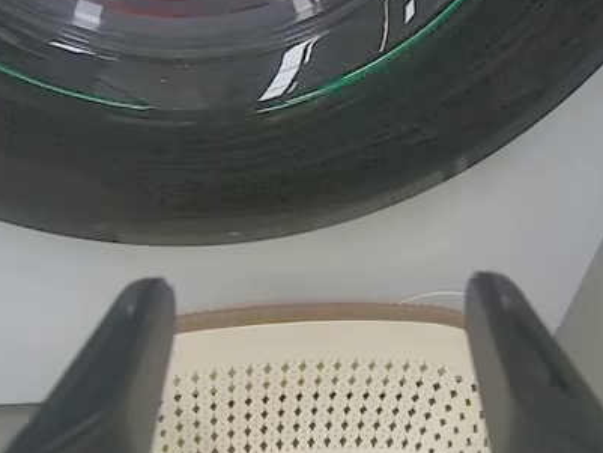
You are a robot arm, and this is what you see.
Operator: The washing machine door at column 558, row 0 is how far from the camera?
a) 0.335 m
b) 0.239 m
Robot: a
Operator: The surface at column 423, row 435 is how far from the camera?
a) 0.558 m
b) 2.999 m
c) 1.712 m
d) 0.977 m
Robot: a
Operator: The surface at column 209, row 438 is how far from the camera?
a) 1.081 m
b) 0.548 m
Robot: b
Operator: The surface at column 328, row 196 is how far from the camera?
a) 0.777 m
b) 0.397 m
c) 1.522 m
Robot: b
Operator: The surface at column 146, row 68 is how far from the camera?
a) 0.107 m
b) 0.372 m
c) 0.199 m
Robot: b
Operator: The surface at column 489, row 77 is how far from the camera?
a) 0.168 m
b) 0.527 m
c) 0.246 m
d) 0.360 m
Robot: d
